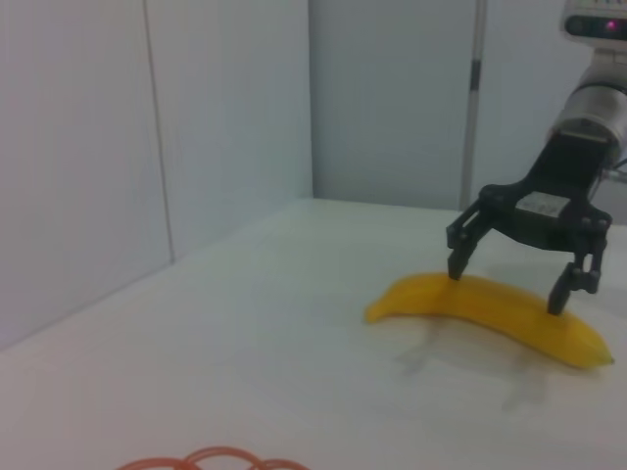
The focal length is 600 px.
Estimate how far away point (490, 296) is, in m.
0.480
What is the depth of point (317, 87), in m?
0.904
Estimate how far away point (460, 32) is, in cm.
81.2
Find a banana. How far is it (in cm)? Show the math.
Location: (431, 294)
Edges: (386, 291), (602, 339)
Apparent size = sqrt((602 - 386)^2 + (339 - 291)^2) = 221 px
Physical size: about 16.6 cm
Depth = focal length * physical size / apparent size = 600 * 16.6 / 221 = 45.1 cm
